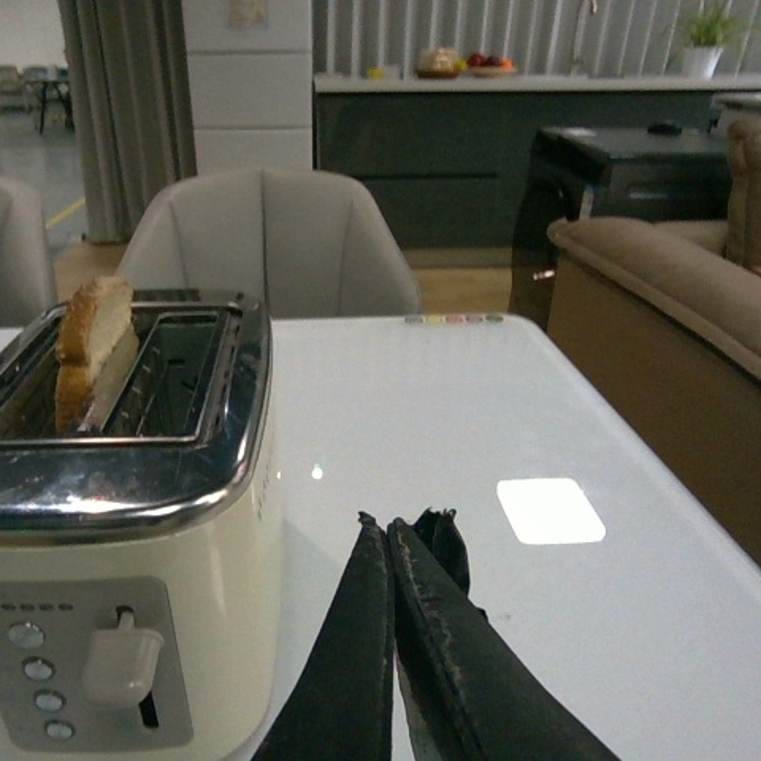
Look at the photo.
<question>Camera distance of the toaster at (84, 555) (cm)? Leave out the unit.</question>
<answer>22.7</answer>
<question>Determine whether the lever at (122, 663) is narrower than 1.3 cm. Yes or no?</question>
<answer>No</answer>
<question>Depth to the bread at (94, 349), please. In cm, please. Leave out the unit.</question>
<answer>31.6</answer>
